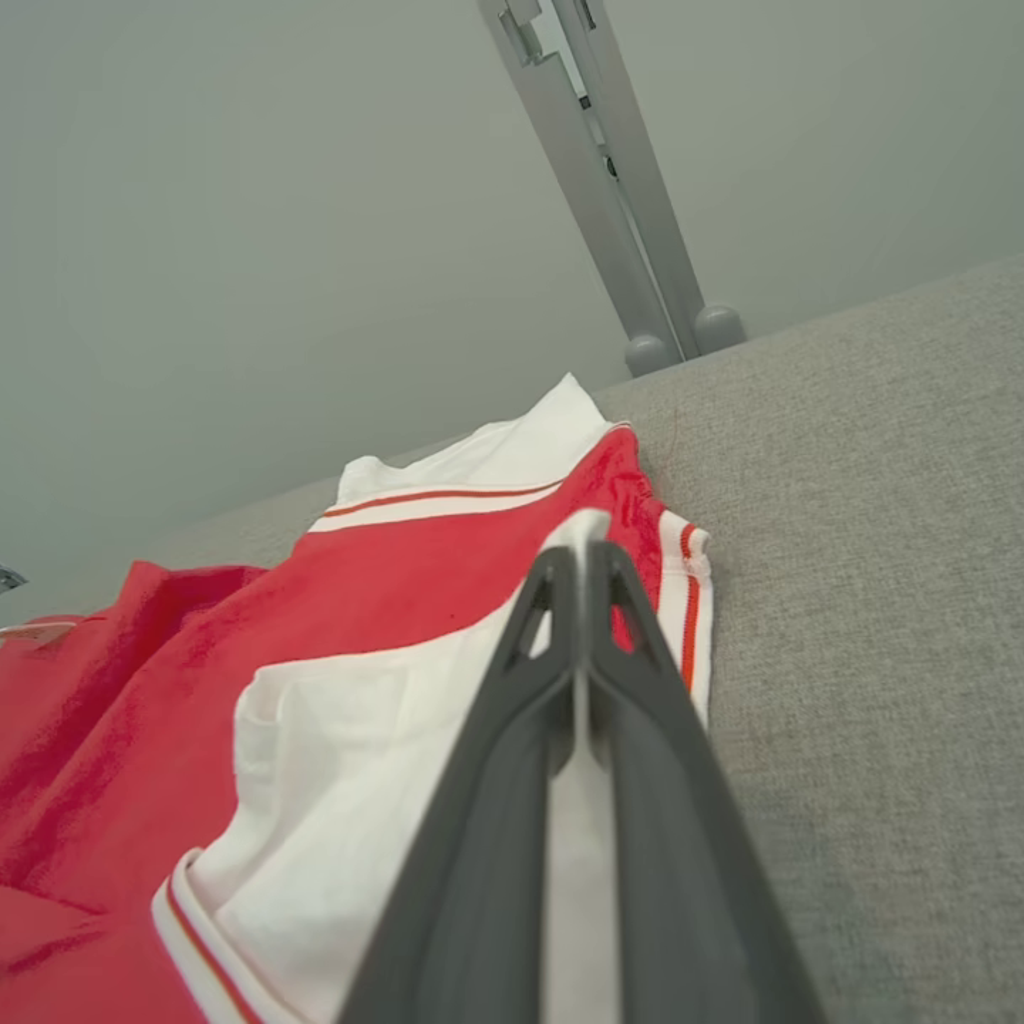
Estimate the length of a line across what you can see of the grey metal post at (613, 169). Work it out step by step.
True span ≈ 7.6 cm
Endpoints: (562, 191), (654, 152)
Span in pixels = √((654 - 562)² + (191 - 152)²) = 100 px
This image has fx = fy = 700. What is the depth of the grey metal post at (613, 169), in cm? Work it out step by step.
Distance = focal length × true span / span in pixels = 700 × 7.6 / 100 = 53.2 cm
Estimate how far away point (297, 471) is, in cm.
78.5
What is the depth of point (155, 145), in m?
0.57
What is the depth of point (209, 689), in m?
0.26
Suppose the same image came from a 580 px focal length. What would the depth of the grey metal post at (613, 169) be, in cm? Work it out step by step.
Distance = focal length × true span / span in pixels = 580 × 7.6 / 100 = 44.1 cm
